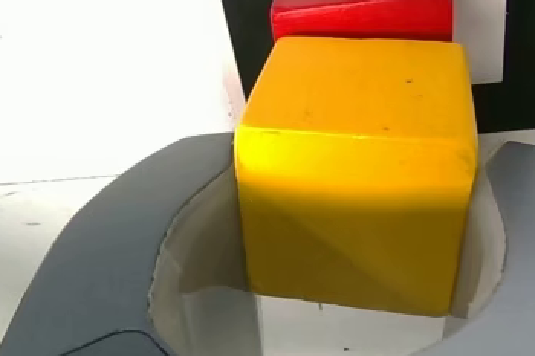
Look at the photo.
Input: Figure out the length of the yellow cube near (355, 136).
(1) 97 mm (2) 171 mm (3) 55 mm
Output: 3
Input: will need to grip the yellow cube near (355, 136), how wide is it
(1) 81 mm (2) 38 mm
Output: 2
Input: So how far away from us is the yellow cube near (355, 136) in this picture?
(1) 182 mm (2) 97 mm (3) 341 mm
Output: 2
